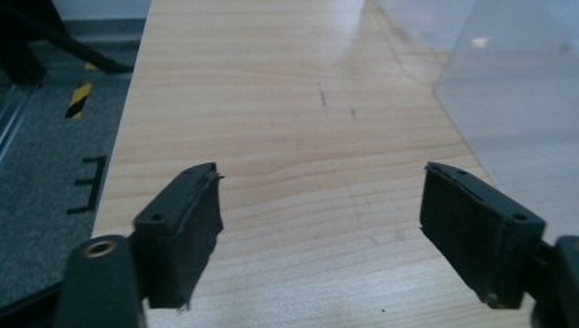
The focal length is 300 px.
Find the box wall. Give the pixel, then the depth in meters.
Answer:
(519, 103), 0.170 meters

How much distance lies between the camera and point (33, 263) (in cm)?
64.1

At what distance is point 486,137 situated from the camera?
0.195 m

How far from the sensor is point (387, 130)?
0.216 meters

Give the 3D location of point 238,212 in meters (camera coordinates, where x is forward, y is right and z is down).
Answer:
(0.168, -0.028, 0.028)

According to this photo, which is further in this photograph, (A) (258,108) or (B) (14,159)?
(B) (14,159)

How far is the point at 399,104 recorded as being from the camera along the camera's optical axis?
23.5 centimetres

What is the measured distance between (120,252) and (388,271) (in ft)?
0.430

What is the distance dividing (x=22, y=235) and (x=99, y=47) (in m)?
0.727

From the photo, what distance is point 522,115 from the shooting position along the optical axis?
0.169 metres

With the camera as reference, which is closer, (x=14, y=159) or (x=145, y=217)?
(x=145, y=217)

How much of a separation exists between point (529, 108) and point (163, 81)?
0.813 feet

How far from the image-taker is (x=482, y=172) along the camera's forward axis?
197 mm

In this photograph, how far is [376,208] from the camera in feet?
0.574

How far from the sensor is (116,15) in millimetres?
1068

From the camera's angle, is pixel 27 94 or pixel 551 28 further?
pixel 27 94

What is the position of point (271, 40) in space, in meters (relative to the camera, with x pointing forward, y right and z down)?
(0.283, -0.016, -0.118)

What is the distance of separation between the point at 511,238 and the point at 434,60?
0.833ft
